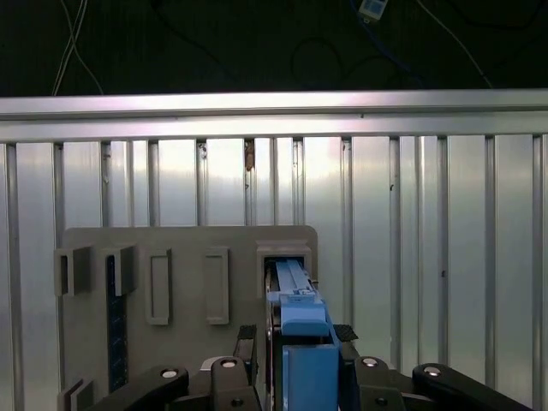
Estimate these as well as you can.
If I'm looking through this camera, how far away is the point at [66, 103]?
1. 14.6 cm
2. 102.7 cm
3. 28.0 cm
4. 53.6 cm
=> 3
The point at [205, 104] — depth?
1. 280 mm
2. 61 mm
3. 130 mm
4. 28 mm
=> 1
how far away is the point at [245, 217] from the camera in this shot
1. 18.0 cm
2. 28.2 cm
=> 2
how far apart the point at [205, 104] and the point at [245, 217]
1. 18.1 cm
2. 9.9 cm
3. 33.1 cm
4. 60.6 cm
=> 2
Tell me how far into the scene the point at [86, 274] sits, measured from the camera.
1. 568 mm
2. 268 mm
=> 2
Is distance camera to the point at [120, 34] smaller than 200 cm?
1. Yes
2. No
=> 1
